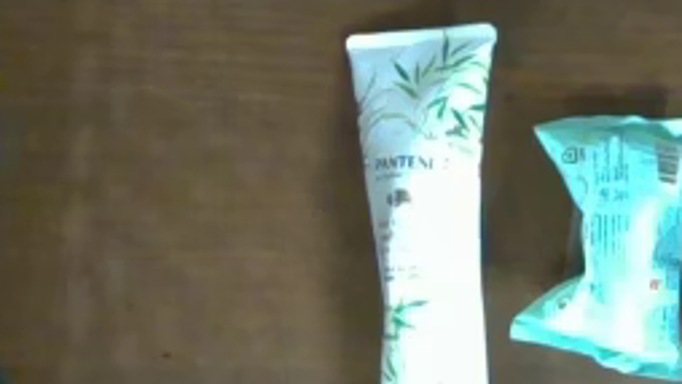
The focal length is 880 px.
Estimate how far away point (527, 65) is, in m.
0.445
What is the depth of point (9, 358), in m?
0.422
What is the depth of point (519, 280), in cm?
43.2
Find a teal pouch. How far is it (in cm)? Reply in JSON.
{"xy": [605, 315], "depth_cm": 38.4}
